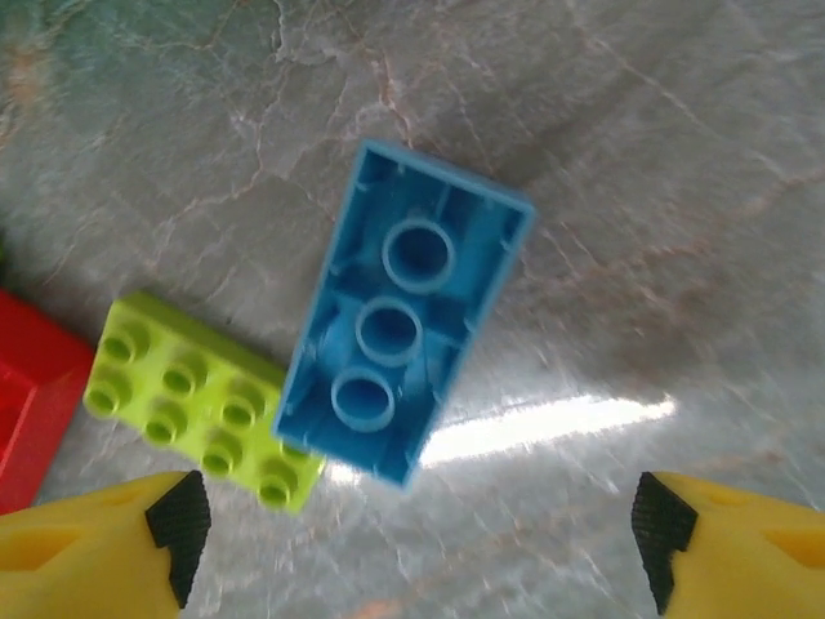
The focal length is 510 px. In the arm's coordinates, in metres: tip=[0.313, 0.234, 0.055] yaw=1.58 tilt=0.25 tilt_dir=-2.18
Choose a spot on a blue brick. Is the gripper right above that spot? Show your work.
Blue brick: pixel (428, 239)
Going straight down, the gripper lands at: (429, 463)
Offset right in the image: about -0.002 m
Offset up in the image: about 0.045 m
Image right, in the arm's axes = (cos(yaw), sin(yaw)) = (cos(1.58), sin(1.58)) = (-0.009, 1.000)
Image up, in the arm's axes = (-sin(yaw), cos(yaw)) = (-1.000, -0.009)
Move = offset right * image right + offset up * image up = -0.002 * (-0.009, 1.000) + 0.045 * (-1.000, -0.009) = (-0.045, -0.002) m
Target = tip + move = (0.313, 0.234) + (-0.045, -0.002) = (0.268, 0.232) m
Distance to move = sqrt((-0.045)^2 + (-0.002)^2) = 0.045 m
Lined up (within 0.02 m)? 0.045 >= 0.02, so no
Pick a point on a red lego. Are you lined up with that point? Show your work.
Red lego: pixel (44, 361)
Going straight down, the gripper lands at: (429, 463)
Offset right in the image: about -0.095 m
Offset up in the image: about 0.013 m
Image right, in the arm's axes = (cos(yaw), sin(yaw)) = (cos(1.58), sin(1.58)) = (-0.009, 1.000)
Image up, in the arm's axes = (-sin(yaw), cos(yaw)) = (-1.000, -0.009)
Move = offset right * image right + offset up * image up = -0.095 * (-0.009, 1.000) + 0.013 * (-1.000, -0.009) = (-0.012, -0.095) m
Target = tip + move = (0.313, 0.234) + (-0.012, -0.095) = (0.301, 0.139) m
Distance to move = sqrt((-0.012)^2 + (-0.095)^2) = 0.096 m
Lined up (within 0.02 m)? 0.096 >= 0.02, so no
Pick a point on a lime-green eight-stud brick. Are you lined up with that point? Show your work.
Lime-green eight-stud brick: pixel (199, 396)
Going straight down, the gripper lands at: (429, 463)
Offset right in the image: about -0.060 m
Offset up in the image: about 0.003 m
Image right, in the arm's axes = (cos(yaw), sin(yaw)) = (cos(1.58), sin(1.58)) = (-0.009, 1.000)
Image up, in the arm's axes = (-sin(yaw), cos(yaw)) = (-1.000, -0.009)
Move = offset right * image right + offset up * image up = -0.060 * (-0.009, 1.000) + 0.003 * (-1.000, -0.009) = (-0.002, -0.060) m
Target = tip + move = (0.313, 0.234) + (-0.002, -0.060) = (0.311, 0.174) m
Distance to move = sqrt((-0.002)^2 + (-0.060)^2) = 0.060 m
Lined up (within 0.02 m)? 0.060 >= 0.02, so no
